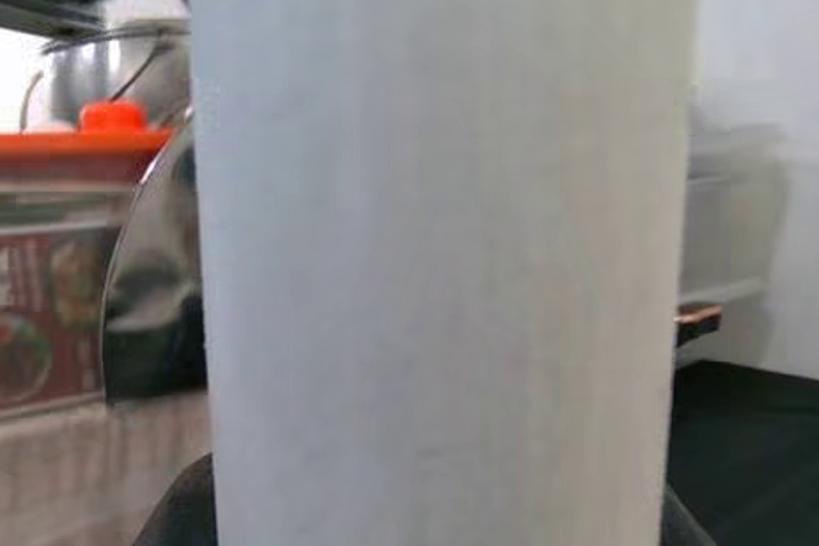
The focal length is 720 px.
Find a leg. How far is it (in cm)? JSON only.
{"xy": [440, 410], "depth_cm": 5.0}
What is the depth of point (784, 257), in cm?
61.4
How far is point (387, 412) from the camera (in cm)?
5.0
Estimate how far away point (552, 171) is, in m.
0.048
